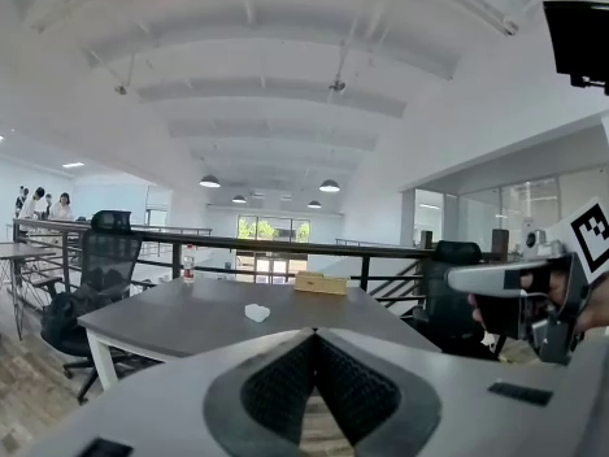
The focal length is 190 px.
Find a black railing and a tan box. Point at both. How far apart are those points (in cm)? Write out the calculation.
Black railing: pixel (286, 247), depth ~ 136.7 cm
Tan box: pixel (320, 281), depth ~ 112.7 cm
Offset in the image plane ~ 29.1 cm
Depth offset = 136.7 - 112.7 = 24.0 cm
Total distance = sqrt(offset in the image plane**2 + depth offset**2) = sqrt(29.1**2 + 24.0**2) = 37.7 cm
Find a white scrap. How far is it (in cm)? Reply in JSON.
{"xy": [256, 313], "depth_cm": 68.8}
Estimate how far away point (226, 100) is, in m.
3.472
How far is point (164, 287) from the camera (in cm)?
88.4
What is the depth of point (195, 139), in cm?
480.4
